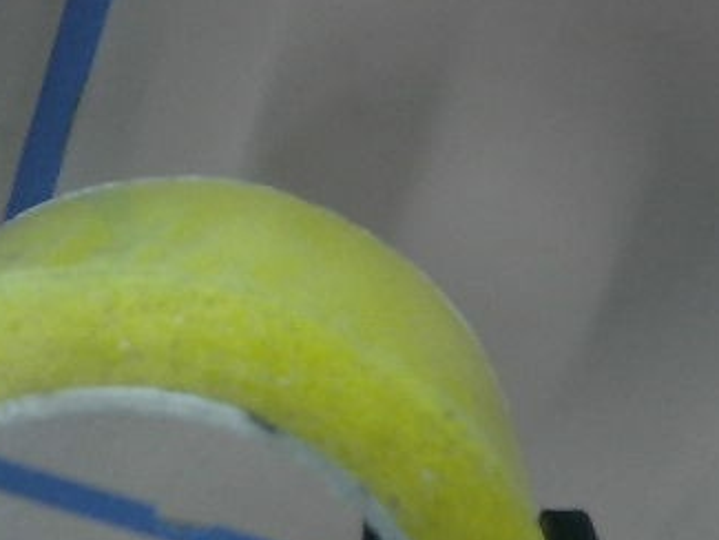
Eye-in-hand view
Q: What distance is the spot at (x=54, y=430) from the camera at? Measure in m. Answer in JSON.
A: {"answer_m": 0.279}
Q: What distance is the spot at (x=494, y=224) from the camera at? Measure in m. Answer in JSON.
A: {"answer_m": 0.259}
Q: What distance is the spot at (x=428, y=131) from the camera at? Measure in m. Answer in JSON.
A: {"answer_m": 0.252}
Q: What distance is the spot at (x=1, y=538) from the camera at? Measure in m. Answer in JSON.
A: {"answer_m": 0.289}
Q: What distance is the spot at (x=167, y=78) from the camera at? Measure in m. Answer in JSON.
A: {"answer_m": 0.250}
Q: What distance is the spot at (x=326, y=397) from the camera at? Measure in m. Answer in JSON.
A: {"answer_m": 0.116}
